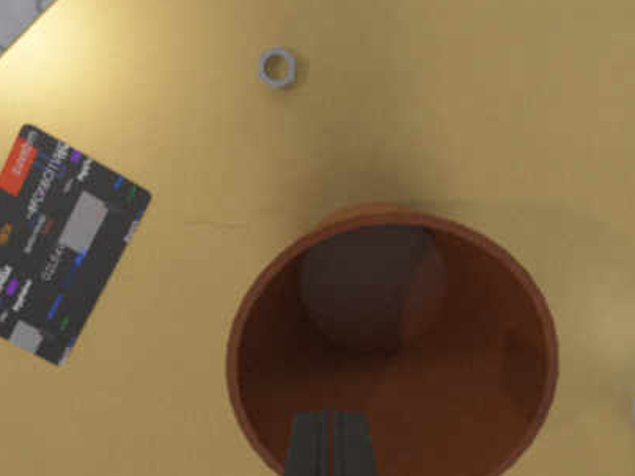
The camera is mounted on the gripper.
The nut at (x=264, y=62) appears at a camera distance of 21.1 cm.
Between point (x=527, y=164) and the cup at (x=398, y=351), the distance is 8.7 cm.
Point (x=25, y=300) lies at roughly 24.3 cm from the camera.
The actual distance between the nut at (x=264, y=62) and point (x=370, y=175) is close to 5.6 cm.
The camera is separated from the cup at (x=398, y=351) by 23.8 cm.
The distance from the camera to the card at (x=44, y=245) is 23.6 cm.
